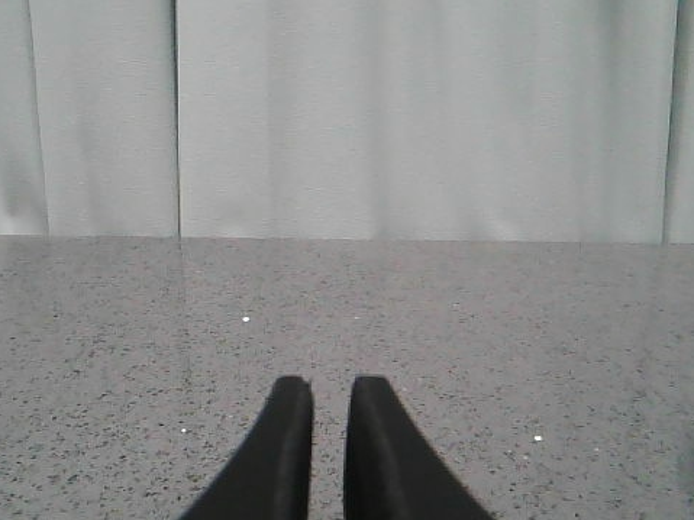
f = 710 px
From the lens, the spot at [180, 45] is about 0.591 meters away.
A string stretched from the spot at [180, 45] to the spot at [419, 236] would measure 0.269 meters.
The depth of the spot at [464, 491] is 0.083 meters.
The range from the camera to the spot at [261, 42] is 0.588 meters.
